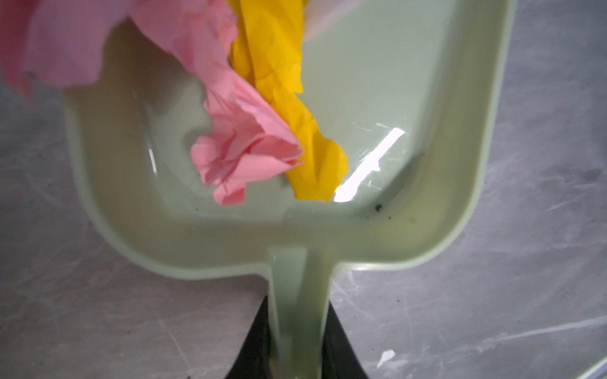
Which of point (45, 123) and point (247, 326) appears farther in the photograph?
point (247, 326)

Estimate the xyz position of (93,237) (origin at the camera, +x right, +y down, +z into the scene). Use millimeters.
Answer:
(-85, 20, 89)

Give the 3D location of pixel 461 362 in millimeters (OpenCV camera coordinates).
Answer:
(99, 99, 127)

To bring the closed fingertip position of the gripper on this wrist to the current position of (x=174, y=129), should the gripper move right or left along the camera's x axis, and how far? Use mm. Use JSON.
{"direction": "left", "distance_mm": 43}

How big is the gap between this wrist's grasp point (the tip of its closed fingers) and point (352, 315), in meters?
0.037

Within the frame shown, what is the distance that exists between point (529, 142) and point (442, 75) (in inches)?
2.10

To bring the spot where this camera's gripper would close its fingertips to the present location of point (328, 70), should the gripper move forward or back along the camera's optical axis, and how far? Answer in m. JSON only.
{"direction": "back", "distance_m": 0.018}

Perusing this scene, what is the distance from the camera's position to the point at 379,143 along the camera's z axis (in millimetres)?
85

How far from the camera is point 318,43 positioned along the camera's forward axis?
0.074 metres

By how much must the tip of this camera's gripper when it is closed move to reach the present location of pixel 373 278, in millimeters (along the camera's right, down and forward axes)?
(39, -8, 12)

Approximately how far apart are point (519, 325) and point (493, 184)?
89 mm

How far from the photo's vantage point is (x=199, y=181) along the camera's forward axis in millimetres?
81

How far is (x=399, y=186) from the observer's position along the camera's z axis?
9.0cm

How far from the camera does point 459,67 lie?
77mm

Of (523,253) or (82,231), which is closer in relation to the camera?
(82,231)

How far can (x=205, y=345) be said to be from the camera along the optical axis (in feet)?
0.357

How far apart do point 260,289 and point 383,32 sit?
112 mm

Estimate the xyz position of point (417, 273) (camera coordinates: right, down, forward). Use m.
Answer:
(0.061, 0.041, 0.107)

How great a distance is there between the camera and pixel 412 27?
75mm

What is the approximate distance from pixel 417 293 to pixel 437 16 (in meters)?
0.115

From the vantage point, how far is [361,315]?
0.111m

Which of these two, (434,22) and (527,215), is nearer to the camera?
(434,22)

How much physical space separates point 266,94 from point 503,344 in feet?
0.605

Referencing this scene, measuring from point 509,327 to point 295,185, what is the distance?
0.153 m

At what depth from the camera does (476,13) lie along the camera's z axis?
0.244 ft
